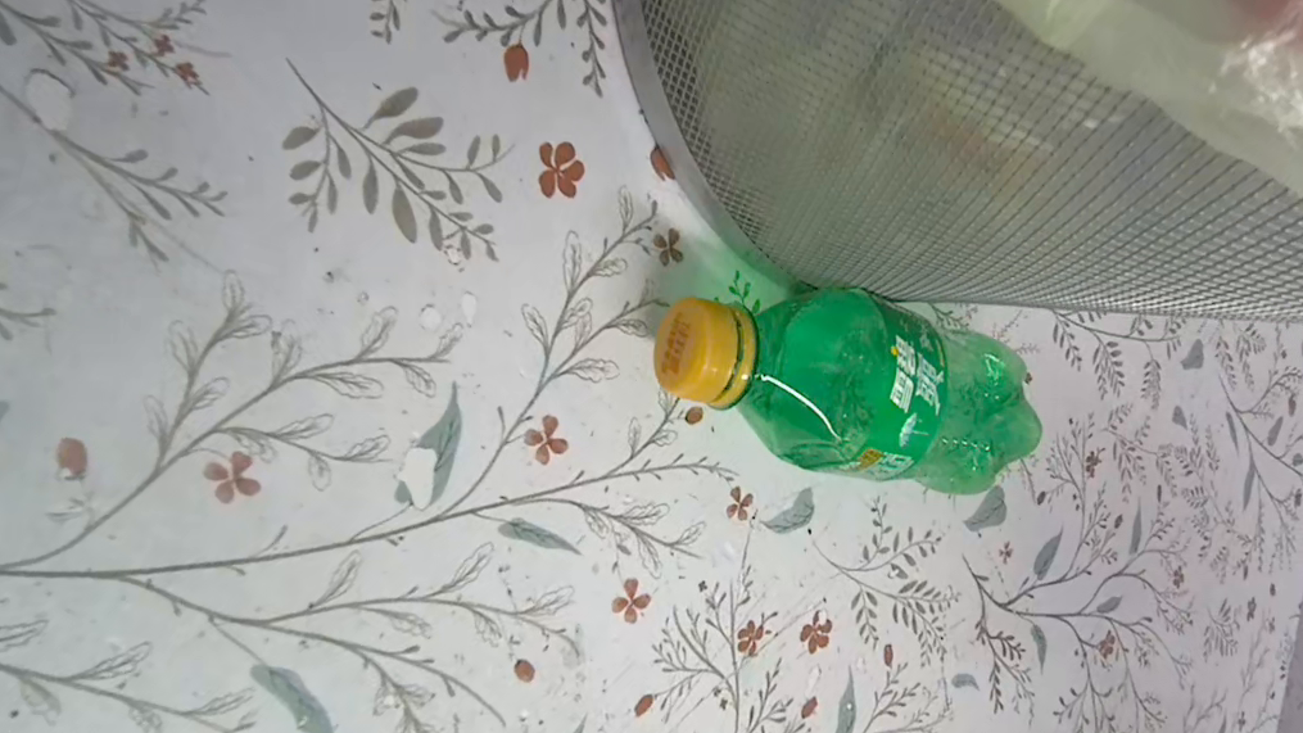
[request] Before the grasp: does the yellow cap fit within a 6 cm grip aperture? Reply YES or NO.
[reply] YES
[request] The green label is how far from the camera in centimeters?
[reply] ~29.1 cm
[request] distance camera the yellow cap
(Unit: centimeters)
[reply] ~25.8 cm
